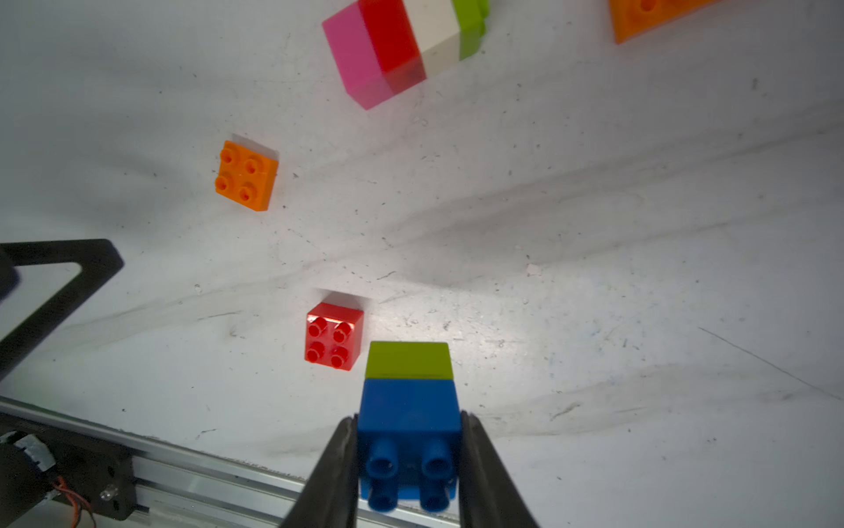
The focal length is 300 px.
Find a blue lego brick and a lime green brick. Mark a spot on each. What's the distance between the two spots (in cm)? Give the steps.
Blue lego brick: pixel (409, 419), depth: about 8.7 cm
Lime green brick: pixel (397, 360), depth: about 10.8 cm
Gap in the image plane: about 1.1 cm
Depth gap = 10.8 - 8.7 = 2.1 cm
Total distance = sqrt(gap in the image plane^2 + depth gap^2) = sqrt(1.1^2 + 2.1^2) = 2.4 cm
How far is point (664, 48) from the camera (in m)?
0.14
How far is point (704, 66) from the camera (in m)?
0.14
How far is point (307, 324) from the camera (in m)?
0.19
